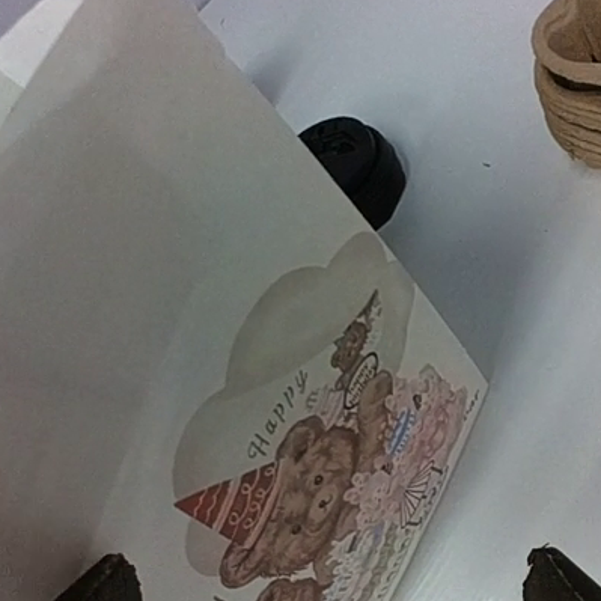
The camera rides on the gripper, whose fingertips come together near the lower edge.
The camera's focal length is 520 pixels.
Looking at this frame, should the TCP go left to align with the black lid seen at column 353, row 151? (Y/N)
N.
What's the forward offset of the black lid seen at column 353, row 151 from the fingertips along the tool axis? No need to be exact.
30 centimeters.
